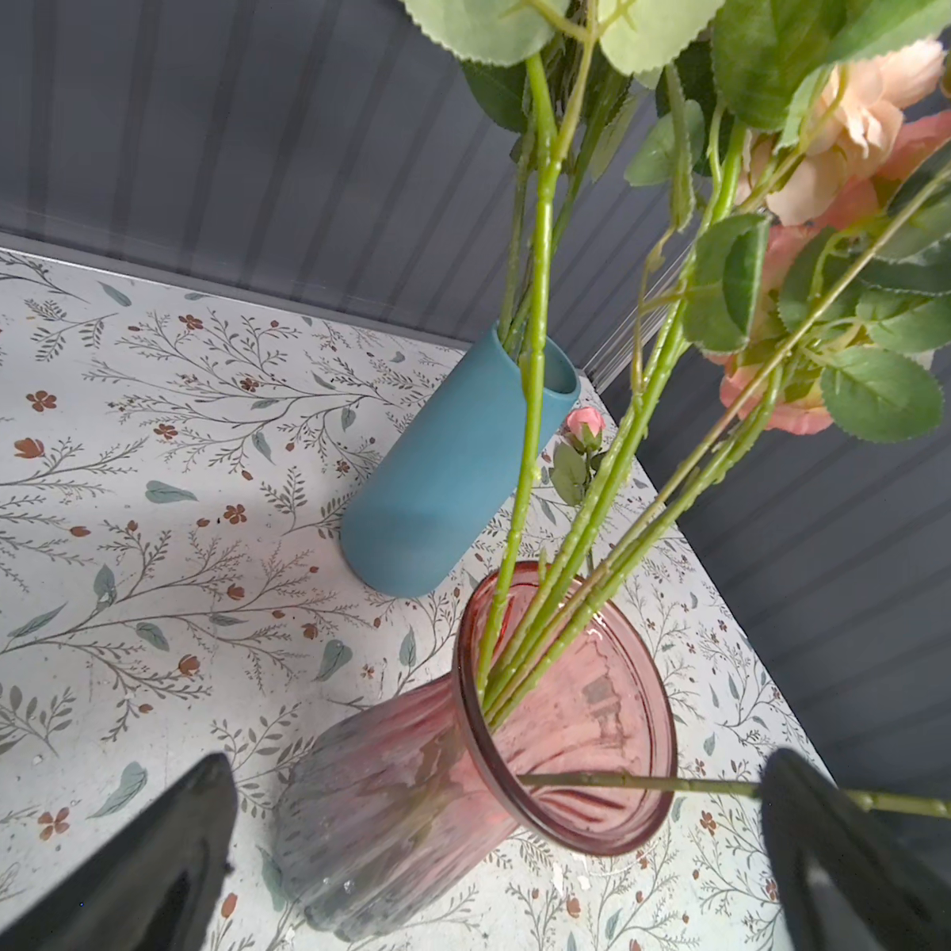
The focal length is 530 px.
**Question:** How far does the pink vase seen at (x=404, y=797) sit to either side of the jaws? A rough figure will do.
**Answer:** Left: 39 mm

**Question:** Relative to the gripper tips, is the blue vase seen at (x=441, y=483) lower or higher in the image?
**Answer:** Higher

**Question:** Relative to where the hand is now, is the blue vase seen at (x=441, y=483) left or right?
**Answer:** Left

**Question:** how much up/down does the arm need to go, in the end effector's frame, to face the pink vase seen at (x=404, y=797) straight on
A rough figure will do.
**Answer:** Down: 128 mm

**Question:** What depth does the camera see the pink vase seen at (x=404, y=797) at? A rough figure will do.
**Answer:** 226 mm

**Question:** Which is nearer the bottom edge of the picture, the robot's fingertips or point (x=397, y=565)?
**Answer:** The robot's fingertips

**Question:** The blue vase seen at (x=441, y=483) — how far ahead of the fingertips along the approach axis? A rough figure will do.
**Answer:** 255 mm

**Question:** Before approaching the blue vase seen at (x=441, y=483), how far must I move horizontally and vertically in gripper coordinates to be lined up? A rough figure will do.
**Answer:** Left: 37 mm; down: 79 mm

